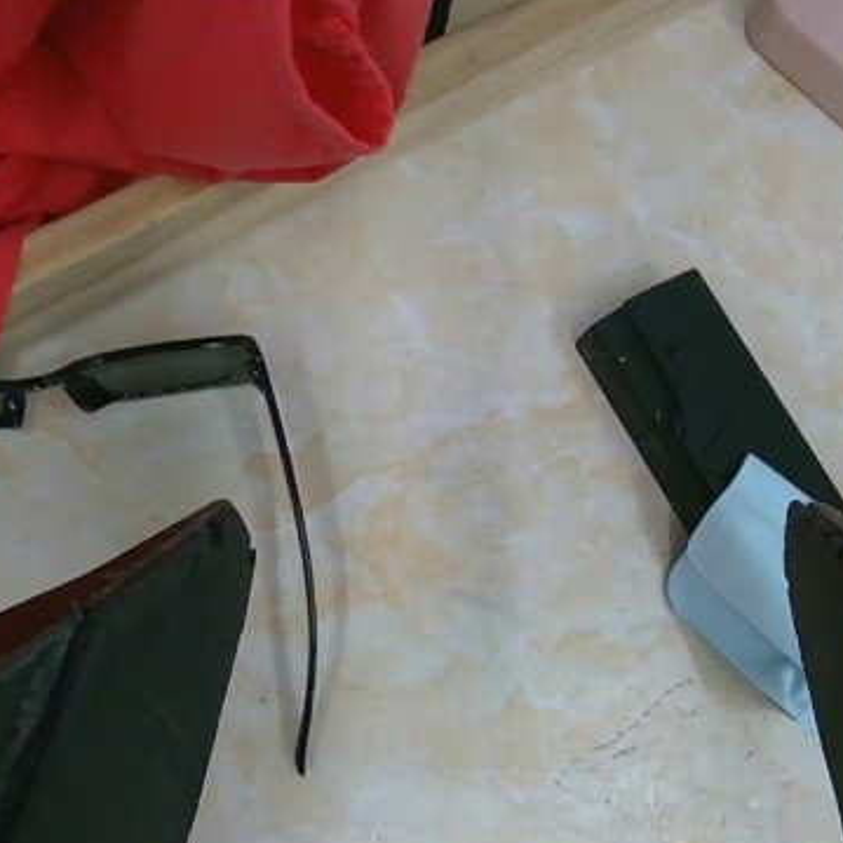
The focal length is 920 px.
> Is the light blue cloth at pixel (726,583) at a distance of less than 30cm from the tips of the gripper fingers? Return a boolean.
true
